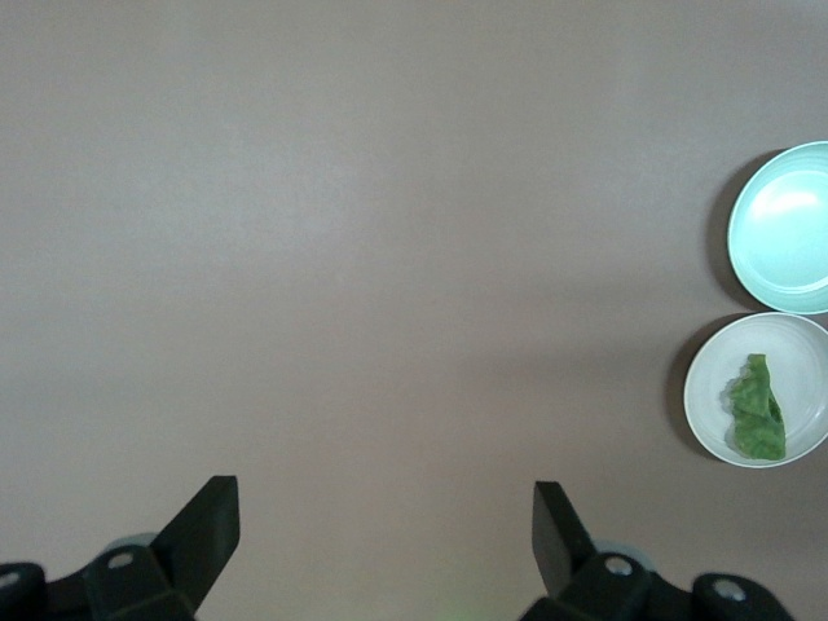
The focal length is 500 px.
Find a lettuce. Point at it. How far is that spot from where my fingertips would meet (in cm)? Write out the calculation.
Where the fingertips would meet: at (386, 505), depth ≈ 16.4 cm
Lettuce: at (754, 410), depth ≈ 59.8 cm
Ahead = object depth - fingertip depth = 59.8 - 16.4 = 43.4 cm
Right of the fingertips ≈ 41.5 cm
Down from the fingertips ≈ 5.2 cm
Distance = sqrt(ahead^2 + right^2 + down^2) = sqrt(43.4^2 + 41.5^2 + 5.2^2) = 60.3 cm
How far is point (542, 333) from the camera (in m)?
0.626
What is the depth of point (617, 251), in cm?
60.9
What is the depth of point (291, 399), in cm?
64.5
